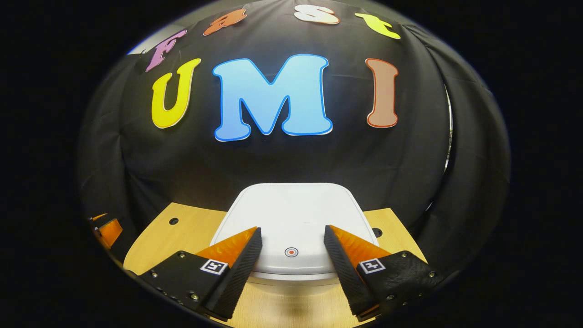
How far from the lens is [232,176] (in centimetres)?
47.1

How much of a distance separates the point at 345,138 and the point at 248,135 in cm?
29.0

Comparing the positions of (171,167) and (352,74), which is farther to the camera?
(171,167)

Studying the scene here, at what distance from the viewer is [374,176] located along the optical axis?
47.8 centimetres

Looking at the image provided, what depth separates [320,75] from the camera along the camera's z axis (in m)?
0.327

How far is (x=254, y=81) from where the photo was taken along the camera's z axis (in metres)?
0.330

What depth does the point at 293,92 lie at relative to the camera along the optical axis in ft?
1.134

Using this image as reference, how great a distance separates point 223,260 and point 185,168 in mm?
545

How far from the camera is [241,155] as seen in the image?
43.6cm

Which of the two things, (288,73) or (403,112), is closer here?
(288,73)

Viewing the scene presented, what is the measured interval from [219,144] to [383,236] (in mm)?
660

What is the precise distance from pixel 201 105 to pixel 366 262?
1.779ft

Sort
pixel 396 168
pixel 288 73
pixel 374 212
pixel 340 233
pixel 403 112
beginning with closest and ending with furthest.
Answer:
pixel 340 233, pixel 288 73, pixel 403 112, pixel 396 168, pixel 374 212

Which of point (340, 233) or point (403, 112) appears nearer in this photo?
point (340, 233)

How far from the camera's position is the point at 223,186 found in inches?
19.38

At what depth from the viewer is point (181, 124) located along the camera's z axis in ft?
1.266

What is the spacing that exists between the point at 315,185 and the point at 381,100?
386mm

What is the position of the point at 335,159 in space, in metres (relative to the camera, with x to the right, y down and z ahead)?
(0.140, -0.031, 0.450)

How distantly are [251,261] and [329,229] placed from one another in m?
0.086

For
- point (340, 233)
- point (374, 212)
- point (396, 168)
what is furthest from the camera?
point (374, 212)

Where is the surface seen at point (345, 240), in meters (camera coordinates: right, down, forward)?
(0.048, 0.073, 0.109)

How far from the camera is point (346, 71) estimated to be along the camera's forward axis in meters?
0.323

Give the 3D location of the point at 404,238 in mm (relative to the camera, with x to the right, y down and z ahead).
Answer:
(401, 282, 339)
